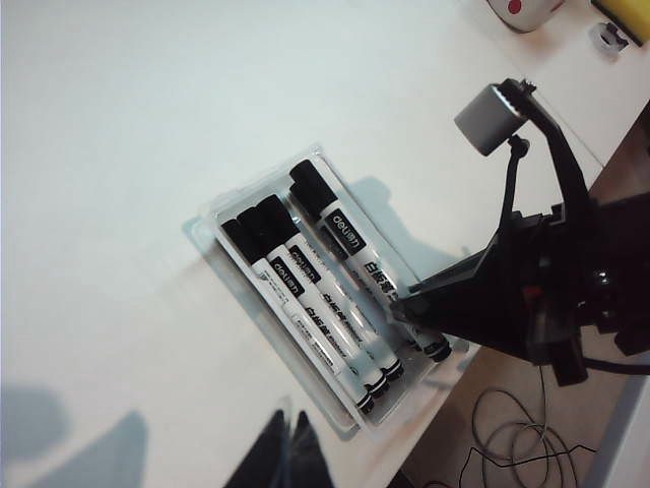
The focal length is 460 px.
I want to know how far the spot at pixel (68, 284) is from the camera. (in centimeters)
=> About 24.4 centimeters
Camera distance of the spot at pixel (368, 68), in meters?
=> About 0.411 meters
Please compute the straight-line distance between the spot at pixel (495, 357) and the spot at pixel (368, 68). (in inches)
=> About 44.0 inches
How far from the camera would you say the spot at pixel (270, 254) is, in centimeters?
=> About 28.4 centimeters
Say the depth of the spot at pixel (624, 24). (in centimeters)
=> About 66.0 centimeters
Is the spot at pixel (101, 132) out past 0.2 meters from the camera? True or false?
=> True
